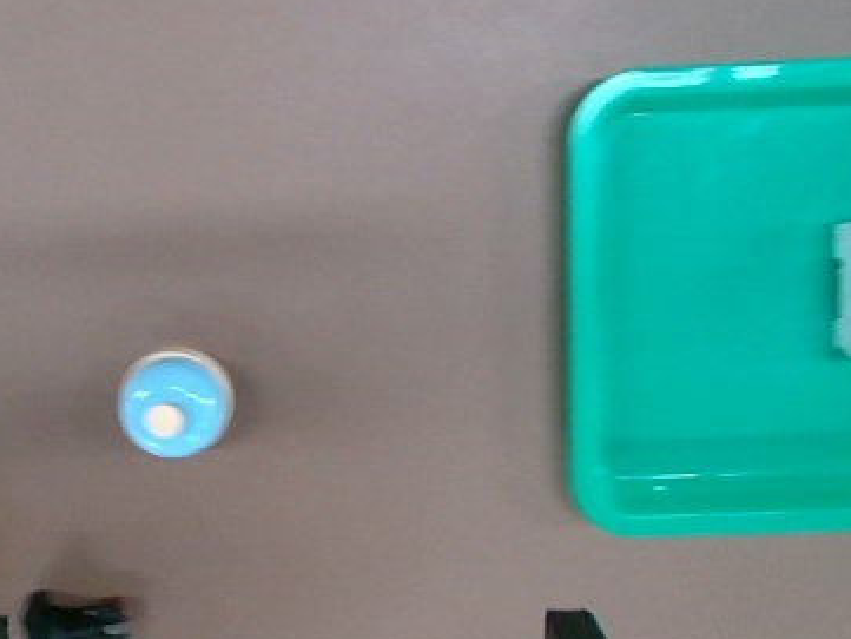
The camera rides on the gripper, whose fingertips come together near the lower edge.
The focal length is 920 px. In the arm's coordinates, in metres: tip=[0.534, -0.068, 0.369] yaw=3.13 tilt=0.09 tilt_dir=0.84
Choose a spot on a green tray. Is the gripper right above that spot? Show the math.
Green tray: pixel (722, 418)
Spot straight below the gripper: (352, 281)
Error right in the image ≈ 0.219 m
Error up in the image ≈ -0.083 m
Image right, in the arm's axes = (cos(yaw), sin(yaw)) = (cos(3.13), sin(3.13)) = (-1.000, 0.012)
Image up, in the arm's axes = (-sin(yaw), cos(yaw)) = (-0.012, -1.000)
Move = error right * image right + error up * image up = 0.219 * (-1.000, 0.012) + (-0.083) * (-0.012, -1.000) = (-0.218, 0.086) m
Target = tip + move = (0.534, -0.068) + (-0.218, 0.086) = (0.316, 0.018) m
Distance to move = sqrt((-0.218)^2 + 0.086^2) = 0.234 m
Lined up (within 0.02 m)? 0.234 >= 0.02, so no
